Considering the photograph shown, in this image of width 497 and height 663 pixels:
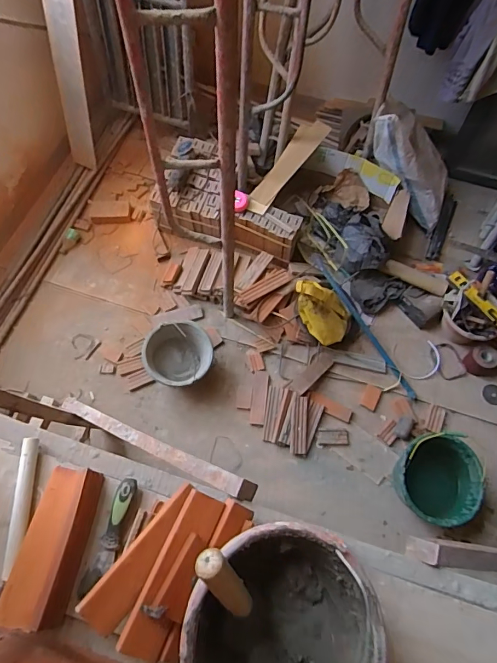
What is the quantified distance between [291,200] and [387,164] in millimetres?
484

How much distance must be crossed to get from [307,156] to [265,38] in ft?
1.749

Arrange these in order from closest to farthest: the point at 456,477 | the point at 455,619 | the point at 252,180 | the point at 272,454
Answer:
the point at 455,619 → the point at 456,477 → the point at 272,454 → the point at 252,180

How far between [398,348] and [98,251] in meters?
1.500

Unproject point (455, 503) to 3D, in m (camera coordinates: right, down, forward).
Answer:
(0.716, 0.595, 1.482)

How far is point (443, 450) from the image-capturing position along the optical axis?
5.217 ft

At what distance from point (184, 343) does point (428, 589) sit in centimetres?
129.2

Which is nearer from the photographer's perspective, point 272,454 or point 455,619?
point 455,619

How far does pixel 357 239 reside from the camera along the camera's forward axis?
193.0 centimetres

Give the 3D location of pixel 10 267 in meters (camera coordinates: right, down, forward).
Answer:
(-1.149, -0.307, 2.068)

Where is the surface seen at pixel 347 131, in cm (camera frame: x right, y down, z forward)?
(52.9, -107.1, 229.6)

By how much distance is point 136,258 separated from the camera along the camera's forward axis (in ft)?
6.871

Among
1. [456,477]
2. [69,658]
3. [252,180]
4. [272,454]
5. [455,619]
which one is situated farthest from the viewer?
[252,180]

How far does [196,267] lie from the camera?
6.474ft

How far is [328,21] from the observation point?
179.6 centimetres

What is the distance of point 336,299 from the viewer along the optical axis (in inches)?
74.87

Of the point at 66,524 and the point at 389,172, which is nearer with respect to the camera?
the point at 66,524

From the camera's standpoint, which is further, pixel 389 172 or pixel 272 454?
pixel 389 172

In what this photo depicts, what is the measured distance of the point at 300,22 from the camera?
5.071 feet

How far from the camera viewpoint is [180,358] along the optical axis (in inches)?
71.58

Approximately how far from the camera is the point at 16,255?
6.826 feet

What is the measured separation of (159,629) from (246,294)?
1.432 metres

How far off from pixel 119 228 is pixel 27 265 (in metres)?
0.472
